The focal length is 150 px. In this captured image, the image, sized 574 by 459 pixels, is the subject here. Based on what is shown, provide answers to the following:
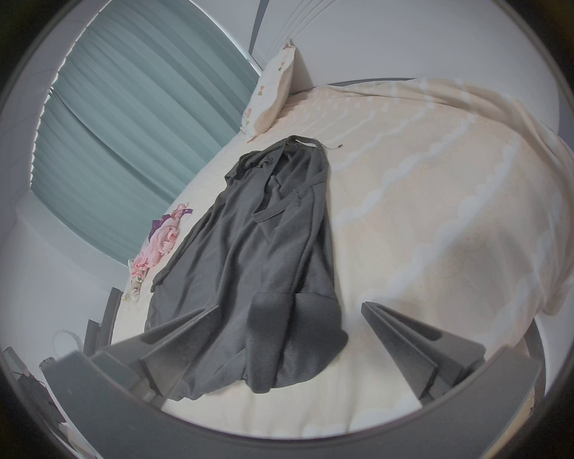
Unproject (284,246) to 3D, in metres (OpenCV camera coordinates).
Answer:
(-0.002, 0.016, 0.149)

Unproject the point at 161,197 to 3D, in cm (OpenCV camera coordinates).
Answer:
(-144.6, -37.1, 147.0)

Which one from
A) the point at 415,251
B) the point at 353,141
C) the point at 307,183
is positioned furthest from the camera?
the point at 353,141

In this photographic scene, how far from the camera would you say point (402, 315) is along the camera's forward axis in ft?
0.207

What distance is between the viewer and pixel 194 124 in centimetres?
115.0

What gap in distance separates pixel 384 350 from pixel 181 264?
0.406 metres

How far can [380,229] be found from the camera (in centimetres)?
12.2

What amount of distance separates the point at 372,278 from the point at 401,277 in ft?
0.073

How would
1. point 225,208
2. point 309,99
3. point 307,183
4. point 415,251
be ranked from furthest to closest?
point 309,99, point 225,208, point 307,183, point 415,251

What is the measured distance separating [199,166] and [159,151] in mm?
457

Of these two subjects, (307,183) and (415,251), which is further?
(307,183)

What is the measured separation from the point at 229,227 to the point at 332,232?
18.9cm

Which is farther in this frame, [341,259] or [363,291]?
[341,259]

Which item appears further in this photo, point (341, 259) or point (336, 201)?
point (336, 201)

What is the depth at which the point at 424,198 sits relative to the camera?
10.9 cm

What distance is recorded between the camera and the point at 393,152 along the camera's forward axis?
0.156m

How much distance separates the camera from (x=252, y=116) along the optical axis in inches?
21.28

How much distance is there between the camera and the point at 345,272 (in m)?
0.121

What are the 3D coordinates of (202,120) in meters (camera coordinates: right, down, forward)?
(-0.787, -1.024, 1.153)

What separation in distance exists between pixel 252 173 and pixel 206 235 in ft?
0.561

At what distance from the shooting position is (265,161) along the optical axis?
0.960 feet

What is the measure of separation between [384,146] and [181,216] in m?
0.738

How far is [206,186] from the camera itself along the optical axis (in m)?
0.600
